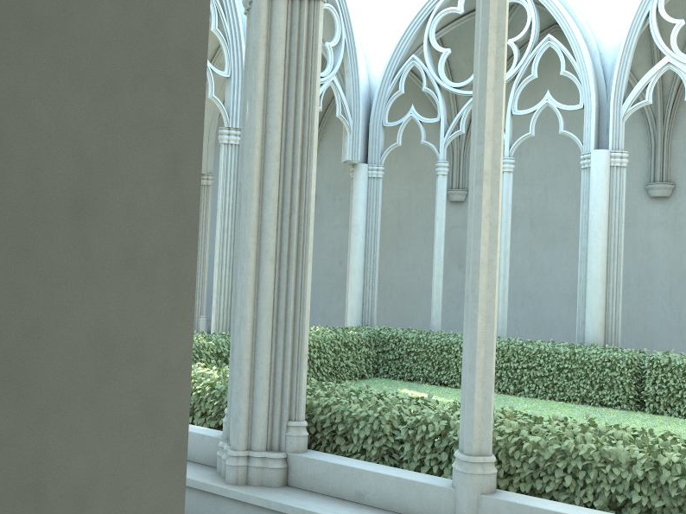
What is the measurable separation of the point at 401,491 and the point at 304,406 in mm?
966

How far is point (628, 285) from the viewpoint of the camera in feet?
53.8

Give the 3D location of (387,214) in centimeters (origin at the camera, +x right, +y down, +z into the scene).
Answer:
(115, -109, 1981)

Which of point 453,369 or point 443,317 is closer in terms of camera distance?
point 453,369

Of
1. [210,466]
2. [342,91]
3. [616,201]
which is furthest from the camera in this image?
[342,91]

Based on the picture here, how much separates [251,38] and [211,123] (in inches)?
493

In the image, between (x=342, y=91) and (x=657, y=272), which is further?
(x=657, y=272)

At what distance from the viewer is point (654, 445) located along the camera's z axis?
476cm

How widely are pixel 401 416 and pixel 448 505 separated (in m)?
0.82

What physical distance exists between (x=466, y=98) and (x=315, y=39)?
13.3 meters

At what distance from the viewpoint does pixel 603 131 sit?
12.8m

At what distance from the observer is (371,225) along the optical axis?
1507cm

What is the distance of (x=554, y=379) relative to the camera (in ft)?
38.9

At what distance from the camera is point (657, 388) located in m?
11.0

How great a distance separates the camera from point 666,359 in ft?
36.2

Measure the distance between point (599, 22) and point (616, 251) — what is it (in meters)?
4.12

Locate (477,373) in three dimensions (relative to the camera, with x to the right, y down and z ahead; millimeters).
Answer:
(805, 699, 4629)

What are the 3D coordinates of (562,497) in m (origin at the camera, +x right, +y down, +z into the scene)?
(1.32, 1.45, 4.68)

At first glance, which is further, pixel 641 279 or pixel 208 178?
pixel 208 178

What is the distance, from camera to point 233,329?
18.6 feet

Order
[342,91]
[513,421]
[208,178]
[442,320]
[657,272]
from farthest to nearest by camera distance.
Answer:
[442,320]
[208,178]
[657,272]
[342,91]
[513,421]

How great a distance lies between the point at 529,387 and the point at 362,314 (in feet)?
12.9

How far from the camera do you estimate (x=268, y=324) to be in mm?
5402
